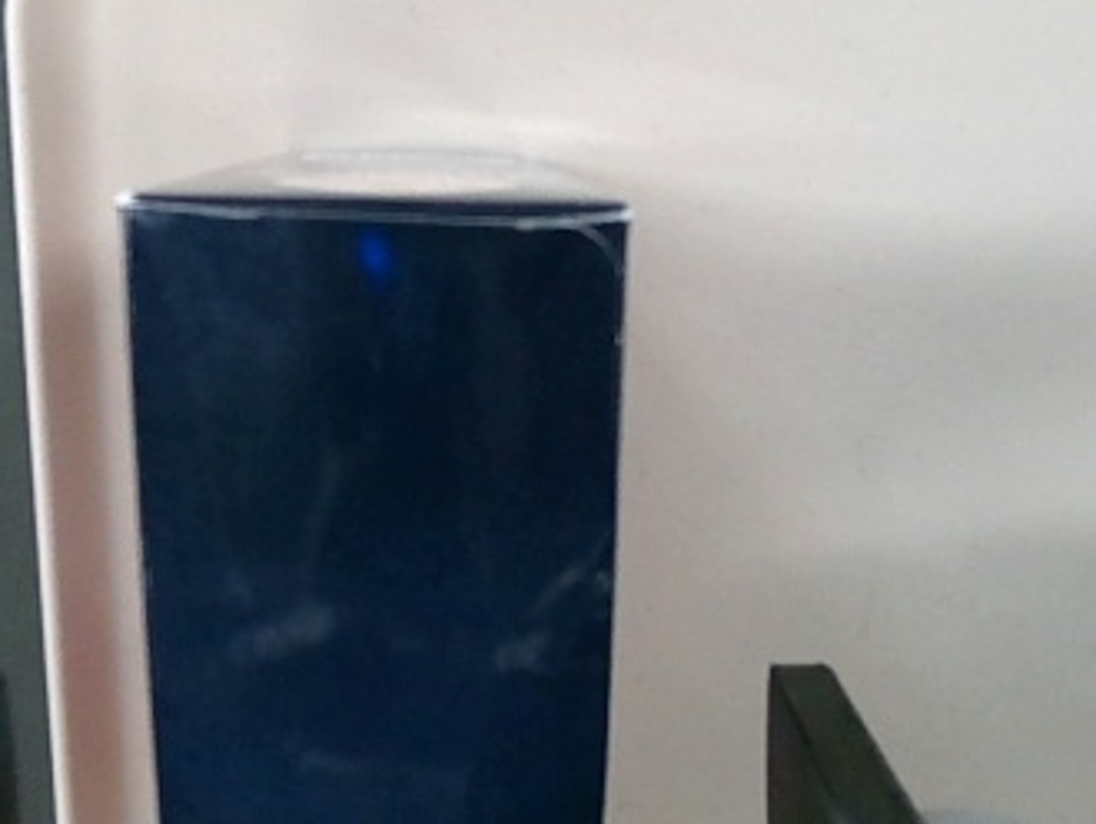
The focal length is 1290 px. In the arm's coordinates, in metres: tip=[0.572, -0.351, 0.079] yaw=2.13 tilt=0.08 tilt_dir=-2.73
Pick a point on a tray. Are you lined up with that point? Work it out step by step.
Tray: pixel (1067, 147)
Spot straight below the gripper: (379, 669)
Gap right in the picture ≈ 0.119 m
Gap up in the picture ≈ 0.064 m
Picture right, in the arm's axes = (cos(yaw), sin(yaw)) = (cos(2.13), sin(2.13)) = (-0.531, 0.848)
Picture up, in the arm's axes = (-sin(yaw), cos(yaw)) = (-0.848, -0.531)
Move = gap right × picture right + gap up × picture up = 0.119 × (-0.531, 0.848) + 0.064 × (-0.848, -0.531) = (-0.117, 0.067) m
New position = tip + move = (0.572, -0.351) + (-0.117, 0.067) = (0.455, -0.284) m
Distance to move = √((-0.117)² + 0.067²) = 0.135 m
Lined up (within 0.02 m)? 0.135 ≥ 0.02, so no
